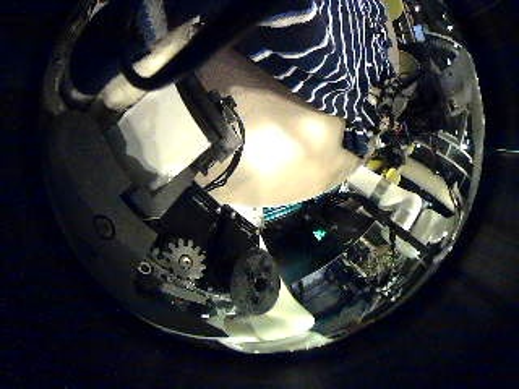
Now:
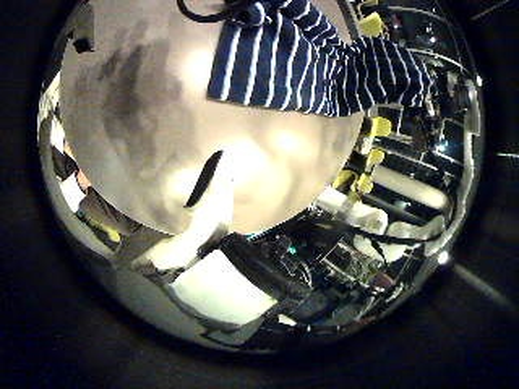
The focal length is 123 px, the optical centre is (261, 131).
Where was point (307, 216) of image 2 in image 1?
[337, 198]
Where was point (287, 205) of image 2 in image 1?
[323, 175]
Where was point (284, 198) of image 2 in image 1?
[320, 165]
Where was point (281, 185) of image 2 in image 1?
[318, 147]
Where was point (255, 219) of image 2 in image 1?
[287, 187]
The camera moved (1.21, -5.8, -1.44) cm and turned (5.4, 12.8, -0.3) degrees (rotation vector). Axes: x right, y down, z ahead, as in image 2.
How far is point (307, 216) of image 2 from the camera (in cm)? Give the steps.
Same point in image 1: (337, 198)
Lens distortion: too large to triangulate
Depth ≈ 46.5 cm
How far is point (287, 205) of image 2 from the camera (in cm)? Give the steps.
Same point in image 1: (323, 175)
Lens distortion: too large to triangulate
Depth ≈ 25.6 cm
